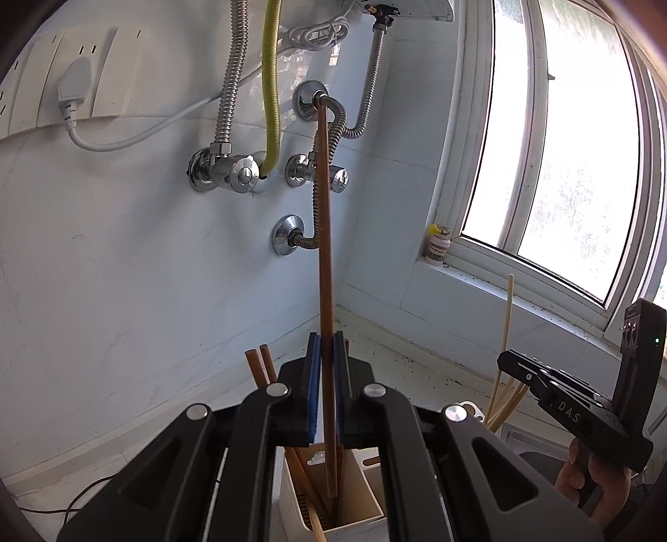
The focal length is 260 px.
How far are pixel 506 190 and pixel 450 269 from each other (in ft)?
0.747

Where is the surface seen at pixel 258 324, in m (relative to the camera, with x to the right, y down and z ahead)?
(-0.119, 0.075, 0.416)

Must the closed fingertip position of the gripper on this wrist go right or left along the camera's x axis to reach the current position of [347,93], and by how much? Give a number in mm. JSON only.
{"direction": "right", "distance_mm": 31}

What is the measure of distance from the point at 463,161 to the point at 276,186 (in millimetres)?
396

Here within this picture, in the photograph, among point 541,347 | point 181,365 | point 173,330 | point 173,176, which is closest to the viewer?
point 173,176

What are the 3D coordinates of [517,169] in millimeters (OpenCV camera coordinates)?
(411, -241, 411)

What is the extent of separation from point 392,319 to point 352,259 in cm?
16.9

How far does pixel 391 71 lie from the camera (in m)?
0.402

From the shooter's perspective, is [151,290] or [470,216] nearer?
[151,290]

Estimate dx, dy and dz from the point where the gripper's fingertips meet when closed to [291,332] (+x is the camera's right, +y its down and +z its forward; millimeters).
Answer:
(-77, 72, 382)

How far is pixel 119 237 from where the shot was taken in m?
0.180

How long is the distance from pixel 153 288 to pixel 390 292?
0.460 m

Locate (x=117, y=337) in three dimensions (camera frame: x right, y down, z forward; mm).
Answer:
(-234, 64, 205)

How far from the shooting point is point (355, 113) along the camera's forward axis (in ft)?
1.275

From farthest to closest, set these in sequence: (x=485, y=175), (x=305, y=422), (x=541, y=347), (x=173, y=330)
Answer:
(x=485, y=175)
(x=541, y=347)
(x=173, y=330)
(x=305, y=422)

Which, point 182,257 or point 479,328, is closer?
point 182,257

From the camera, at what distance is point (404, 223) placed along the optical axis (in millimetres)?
498

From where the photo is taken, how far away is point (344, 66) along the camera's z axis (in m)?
0.308

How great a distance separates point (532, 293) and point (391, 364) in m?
0.352

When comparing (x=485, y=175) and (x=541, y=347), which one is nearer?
(x=541, y=347)

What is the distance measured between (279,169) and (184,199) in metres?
0.140

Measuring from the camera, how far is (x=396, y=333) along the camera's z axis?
1.884ft

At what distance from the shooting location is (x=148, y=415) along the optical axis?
0.853 ft

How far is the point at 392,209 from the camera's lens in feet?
1.656

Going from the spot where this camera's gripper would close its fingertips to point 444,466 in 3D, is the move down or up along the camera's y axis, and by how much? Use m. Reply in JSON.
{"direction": "down", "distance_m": 0.020}

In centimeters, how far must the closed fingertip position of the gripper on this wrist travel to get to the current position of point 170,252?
21.1

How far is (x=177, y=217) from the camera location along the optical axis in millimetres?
228
